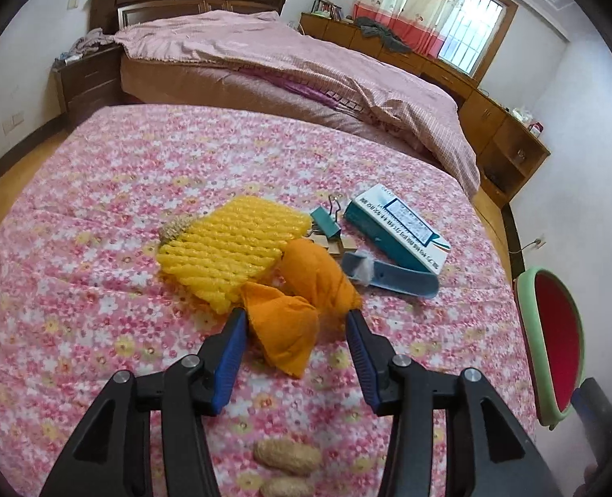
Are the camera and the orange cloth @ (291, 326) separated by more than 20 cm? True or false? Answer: false
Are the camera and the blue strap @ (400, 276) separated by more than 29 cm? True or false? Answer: false
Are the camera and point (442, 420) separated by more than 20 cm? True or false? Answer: false
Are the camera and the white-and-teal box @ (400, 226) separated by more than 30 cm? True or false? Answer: false
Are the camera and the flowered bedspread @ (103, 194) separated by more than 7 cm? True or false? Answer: true
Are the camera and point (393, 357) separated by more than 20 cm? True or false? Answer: false
